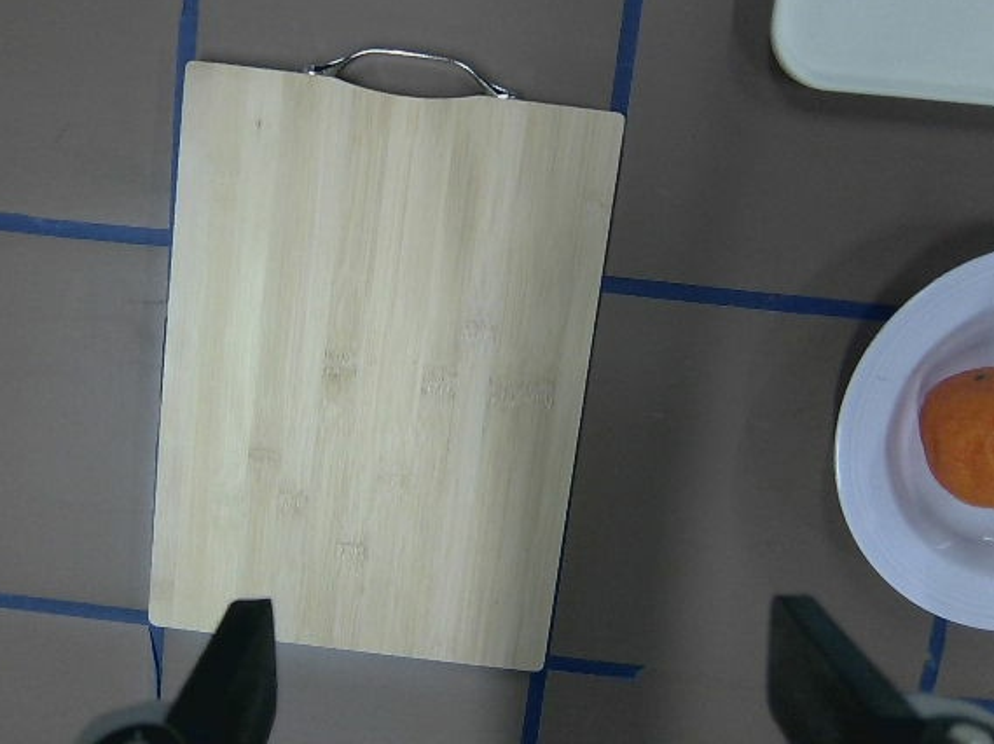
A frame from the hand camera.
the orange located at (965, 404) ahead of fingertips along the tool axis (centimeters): 27
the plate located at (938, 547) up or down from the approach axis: down
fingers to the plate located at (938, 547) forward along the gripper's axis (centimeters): 30
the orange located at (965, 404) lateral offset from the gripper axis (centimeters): 26 right
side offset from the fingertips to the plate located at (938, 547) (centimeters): 27 right
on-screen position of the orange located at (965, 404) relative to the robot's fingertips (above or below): above
